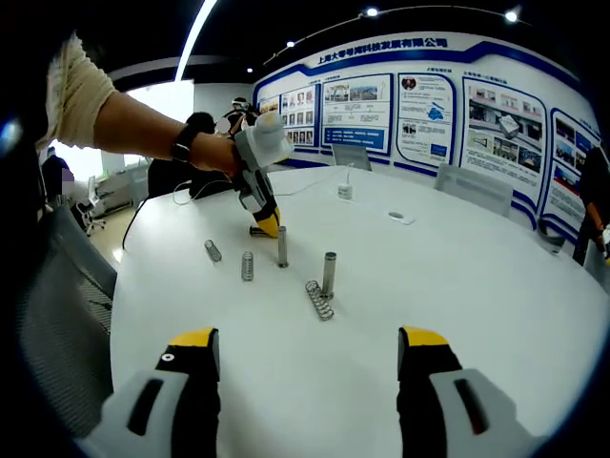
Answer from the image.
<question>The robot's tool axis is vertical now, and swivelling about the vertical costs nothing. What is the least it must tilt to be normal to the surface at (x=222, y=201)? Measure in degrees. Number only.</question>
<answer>0</answer>
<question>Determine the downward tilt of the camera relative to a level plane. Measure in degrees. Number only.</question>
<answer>25</answer>
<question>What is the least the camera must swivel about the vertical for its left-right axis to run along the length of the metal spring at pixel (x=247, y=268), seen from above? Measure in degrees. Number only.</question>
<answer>79</answer>
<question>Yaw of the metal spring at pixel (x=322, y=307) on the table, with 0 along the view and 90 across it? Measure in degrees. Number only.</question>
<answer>17</answer>
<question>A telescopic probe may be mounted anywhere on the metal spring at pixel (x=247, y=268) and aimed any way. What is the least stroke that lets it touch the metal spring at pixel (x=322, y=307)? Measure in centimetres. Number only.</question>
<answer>6.9</answer>
